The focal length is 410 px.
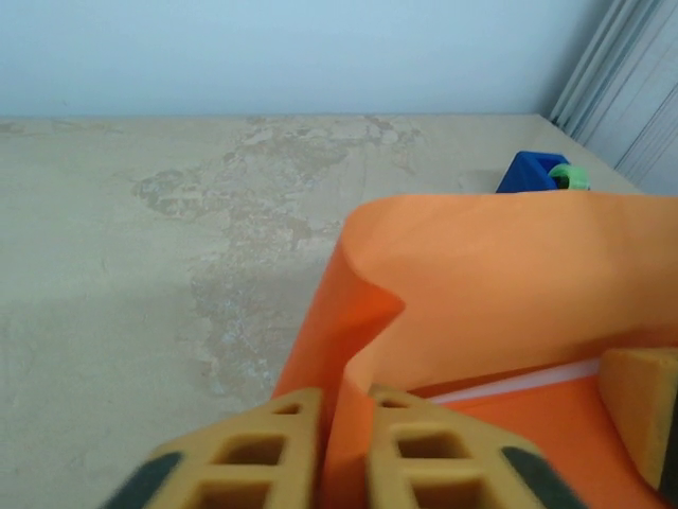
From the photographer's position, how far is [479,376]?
150 millimetres

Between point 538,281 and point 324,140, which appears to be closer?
point 538,281

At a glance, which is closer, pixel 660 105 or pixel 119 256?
pixel 119 256

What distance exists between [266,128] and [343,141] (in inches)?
3.95

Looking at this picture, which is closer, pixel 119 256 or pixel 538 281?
pixel 538 281

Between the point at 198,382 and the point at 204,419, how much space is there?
2.6 cm

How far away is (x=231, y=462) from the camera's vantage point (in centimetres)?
7.2

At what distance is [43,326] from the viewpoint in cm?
28.1

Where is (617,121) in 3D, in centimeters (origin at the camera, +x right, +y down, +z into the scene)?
(47.3, -21.8, 68.4)

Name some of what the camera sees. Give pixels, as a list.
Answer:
- thin white strip (509, 384)

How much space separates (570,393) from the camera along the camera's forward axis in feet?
0.48

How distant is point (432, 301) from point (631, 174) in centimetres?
72.1

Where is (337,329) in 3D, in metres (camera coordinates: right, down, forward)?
(0.001, 0.017, 0.090)

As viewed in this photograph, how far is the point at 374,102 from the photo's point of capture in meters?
0.67

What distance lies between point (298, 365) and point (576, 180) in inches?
16.14

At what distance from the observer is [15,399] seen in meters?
0.24

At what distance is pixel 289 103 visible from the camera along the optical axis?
622 mm

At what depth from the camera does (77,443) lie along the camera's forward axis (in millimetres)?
233
